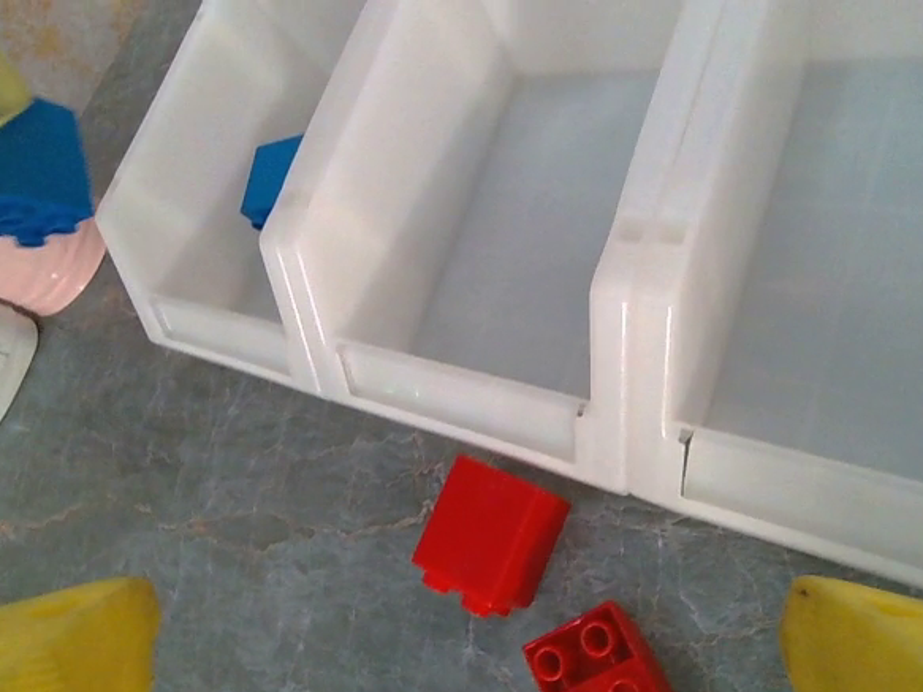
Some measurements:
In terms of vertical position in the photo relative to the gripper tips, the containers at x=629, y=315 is further up.
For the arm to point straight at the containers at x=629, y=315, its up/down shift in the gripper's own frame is 2cm up.
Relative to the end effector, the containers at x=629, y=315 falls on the right.
